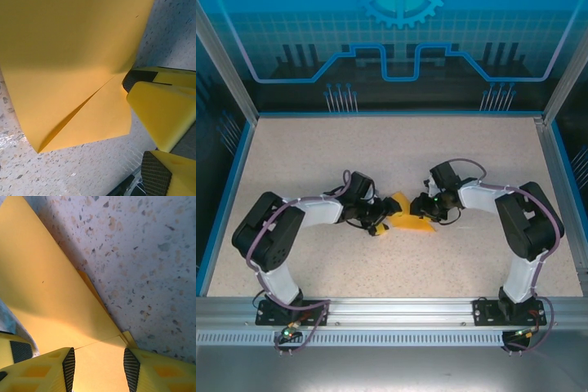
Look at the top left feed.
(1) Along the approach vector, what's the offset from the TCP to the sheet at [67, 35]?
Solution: 0.8in
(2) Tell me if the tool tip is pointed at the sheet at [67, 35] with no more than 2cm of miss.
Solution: no
